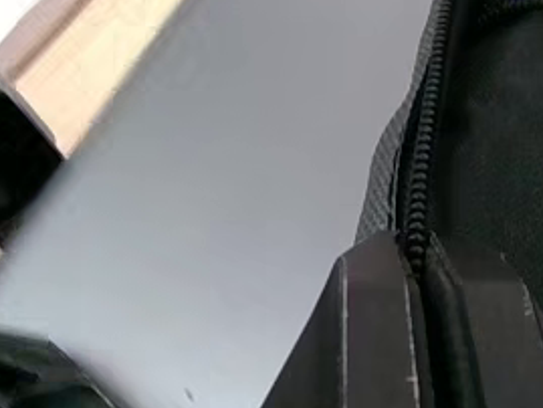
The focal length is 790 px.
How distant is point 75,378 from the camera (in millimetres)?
148

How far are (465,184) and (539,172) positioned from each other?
1.1 centimetres

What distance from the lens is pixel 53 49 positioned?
0.36m

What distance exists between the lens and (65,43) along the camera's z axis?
1.186 ft

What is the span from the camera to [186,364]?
0.511 feet

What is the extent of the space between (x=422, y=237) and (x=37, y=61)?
0.31m

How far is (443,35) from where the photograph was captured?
122 millimetres

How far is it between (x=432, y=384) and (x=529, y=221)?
0.05 metres

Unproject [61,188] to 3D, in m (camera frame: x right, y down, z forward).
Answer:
(-0.052, -0.004, 0.203)

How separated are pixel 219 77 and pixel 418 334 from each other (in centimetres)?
14.6

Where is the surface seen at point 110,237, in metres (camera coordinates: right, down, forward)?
(-0.036, 0.007, 0.186)

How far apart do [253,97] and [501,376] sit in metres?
0.14

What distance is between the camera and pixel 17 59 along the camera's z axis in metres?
0.37

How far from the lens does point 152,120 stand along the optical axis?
207 mm

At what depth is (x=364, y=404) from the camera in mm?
64

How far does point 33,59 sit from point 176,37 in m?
0.16

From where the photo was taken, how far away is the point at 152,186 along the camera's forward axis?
0.19 meters

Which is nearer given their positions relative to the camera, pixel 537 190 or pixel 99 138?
pixel 537 190

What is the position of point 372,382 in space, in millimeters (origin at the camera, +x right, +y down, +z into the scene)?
(8, 15, 66)
